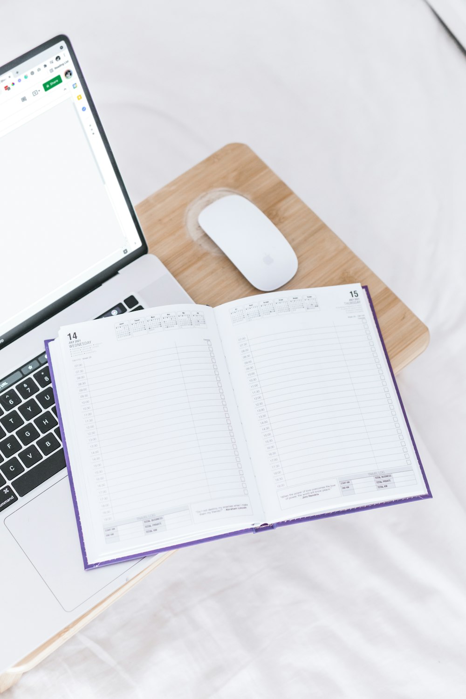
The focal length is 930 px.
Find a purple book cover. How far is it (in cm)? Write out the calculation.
Pixel: (249, 529)
Endpoints: (73, 504), (417, 454)
Span in the image = √((417 - 73)² + (504 - 454)²) = 348 px
Actual span ≈ 29.7 cm
Distance from the camera = focal length · actual span / span in the image = 930 · 29.7 / 348 = 79.4 cm
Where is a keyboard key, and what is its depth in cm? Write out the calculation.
Pixel: (40, 473)
Endpoints: (15, 490), (64, 455)
Span in the image = √((64 - 15)² + (490 - 455)²) = 60 px
Actual span ≈ 5.2 cm
Distance from the camera = focal length · actual span / span in the image = 930 · 5.2 / 60 = 80.6 cm
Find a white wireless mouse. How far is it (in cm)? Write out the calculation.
Pixel: (250, 241)
Endpoints: (212, 202), (288, 281)
Span in the image = √((288 - 212)² + (281 - 202)²) = 110 px
Actual span ≈ 10.6 cm
Distance from the camera = focal length · actual span / span in the image = 930 · 10.6 / 110 = 89.6 cm
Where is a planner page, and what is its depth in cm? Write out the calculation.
Pixel: (152, 432)
Endpoints: (129, 314), (175, 543)
Span in the image = √((175 - 129)² + (543 - 314)²) = 234 px
Actual span ≈ 19.9 cm
Distance from the camera = focal length · actual span / span in the image = 930 · 19.9 / 234 = 79.1 cm
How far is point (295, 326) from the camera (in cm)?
83.1
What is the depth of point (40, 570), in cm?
78.7
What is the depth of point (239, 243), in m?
0.901
